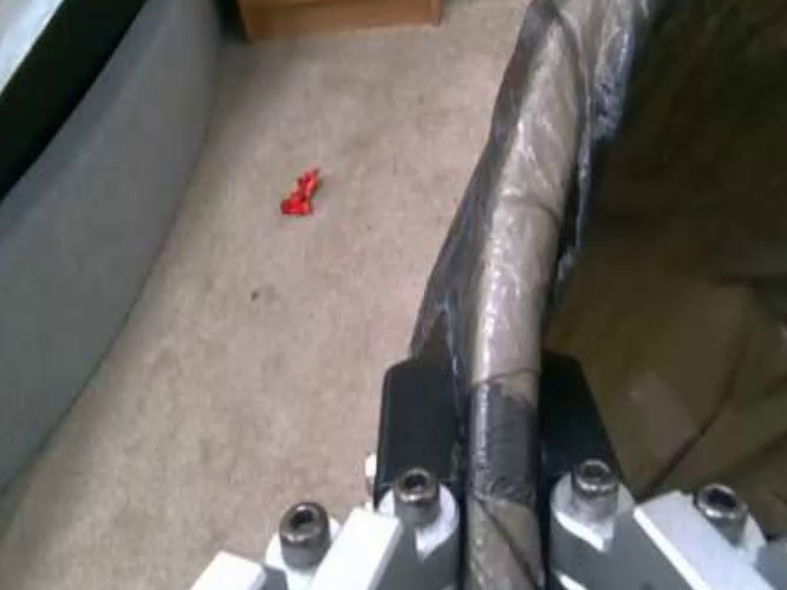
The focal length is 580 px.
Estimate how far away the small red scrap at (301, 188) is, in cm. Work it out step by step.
Real size ≈ 6.4 cm
Edges: (294, 215), (306, 171)
Size in pixels = sqrt((306 - 294)^2 + (215 - 171)^2) = 46 px
Depth = focal length * real size / size in pixels = 580 * 6.4 / 46 = 80.7 cm
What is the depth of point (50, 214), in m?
0.598
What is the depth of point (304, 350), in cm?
67.5
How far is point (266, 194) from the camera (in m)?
0.853
